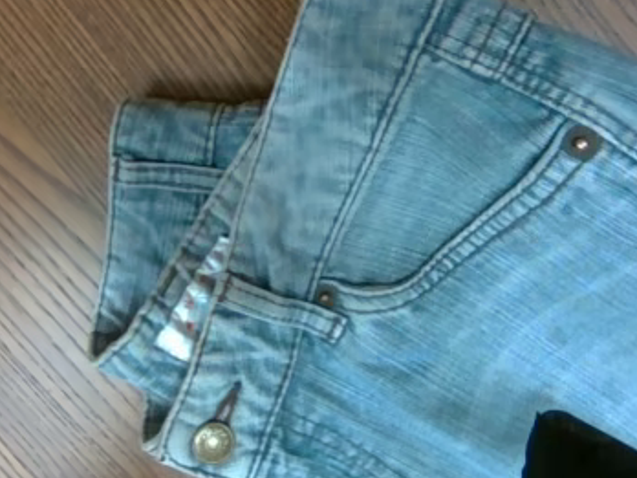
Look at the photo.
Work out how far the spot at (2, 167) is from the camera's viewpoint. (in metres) 0.243 m.
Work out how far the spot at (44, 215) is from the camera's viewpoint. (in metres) 0.249 m.
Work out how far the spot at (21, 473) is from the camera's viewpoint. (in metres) 0.281 m.
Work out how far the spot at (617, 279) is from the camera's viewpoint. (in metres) 0.246 m.
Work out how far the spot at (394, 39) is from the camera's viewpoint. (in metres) 0.206 m.
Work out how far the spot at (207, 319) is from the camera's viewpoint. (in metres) 0.226 m.
